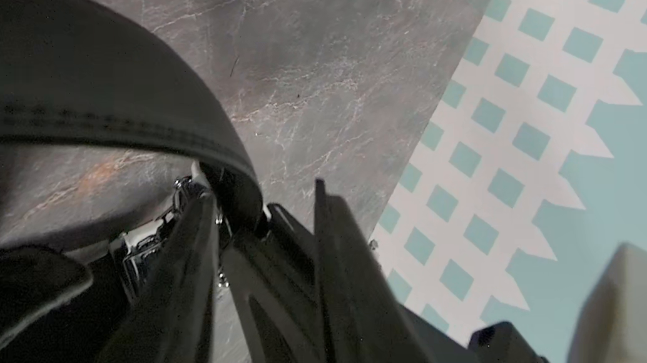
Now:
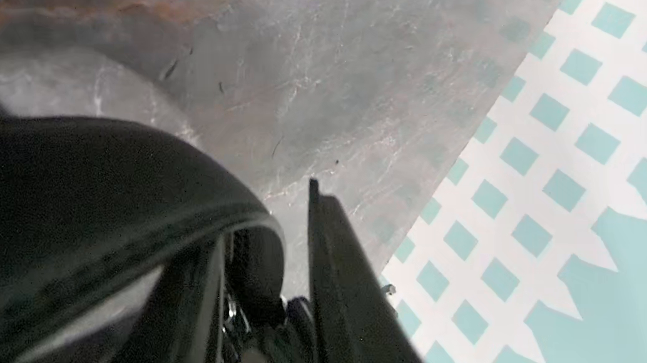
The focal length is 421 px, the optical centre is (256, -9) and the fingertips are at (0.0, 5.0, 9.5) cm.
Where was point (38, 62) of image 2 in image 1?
out of view
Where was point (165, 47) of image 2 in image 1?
out of view
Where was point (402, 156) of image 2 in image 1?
[367, 104]
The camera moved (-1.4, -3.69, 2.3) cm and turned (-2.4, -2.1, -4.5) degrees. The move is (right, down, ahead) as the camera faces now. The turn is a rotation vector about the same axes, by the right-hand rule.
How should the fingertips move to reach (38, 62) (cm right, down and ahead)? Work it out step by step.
In image 1: out of view, so can't triangulate
Depth by eye ≈ 8.8 cm
Right of the camera = (x - centre x) × depth / focal length = (38 - 256) × 8.8 / 421 = -4.6 cm
Down from the camera = (y - centre y) × depth / focal length = (62 - (-9)) × 8.8 / 421 = 1.5 cm
From the fingertips = (right, down, depth) - fingertips = (-4.6, 1.5, 8.8) - (0.0, 5.0, 9.5) = (-4.6, -3.5, -0.7) cm
Would closing now pinch that exact spot? no
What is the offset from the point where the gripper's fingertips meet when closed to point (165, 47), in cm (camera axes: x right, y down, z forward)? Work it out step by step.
In image 1: out of view, so can't triangulate
Depth by eye ≈ 11.0 cm
Right of the camera = (x - centre x) × depth / focal length = (165 - 256) × 11.0 / 421 = -2.4 cm
Down from the camera = (y - centre y) × depth / focal length = (47 - (-9)) × 11.0 / 421 = 1.5 cm
From the fingertips = (right, down, depth) - fingertips = (-2.4, 1.5, 11.0) - (0.0, 5.0, 9.5) = (-2.4, -3.5, 1.5) cm
Would closing now pinch that exact spot? no
